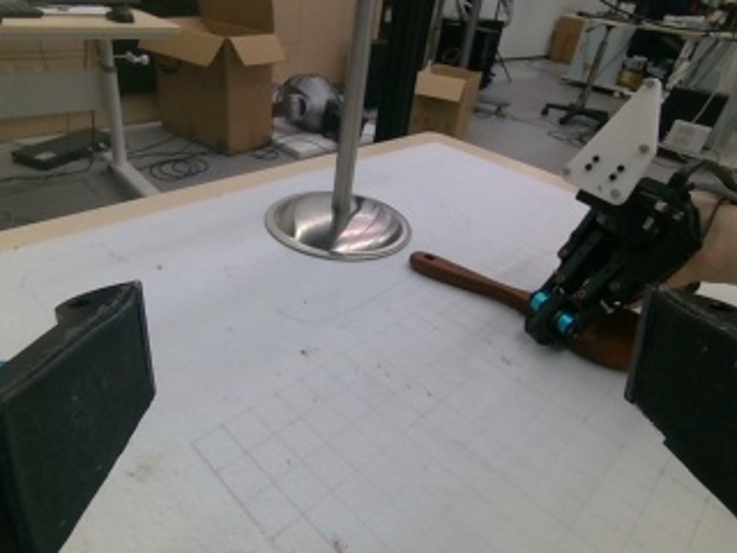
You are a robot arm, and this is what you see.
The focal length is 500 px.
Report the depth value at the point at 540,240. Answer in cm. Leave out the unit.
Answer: 55.3
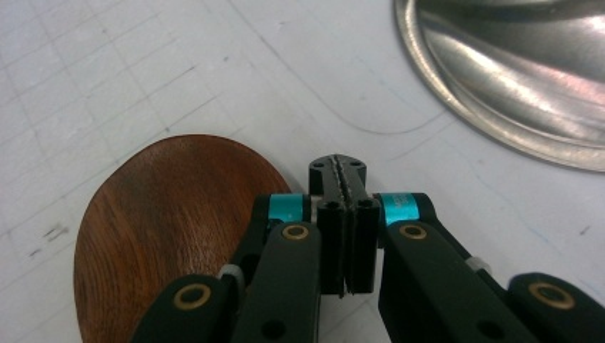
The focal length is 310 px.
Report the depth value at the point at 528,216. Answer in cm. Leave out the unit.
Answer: 10.4
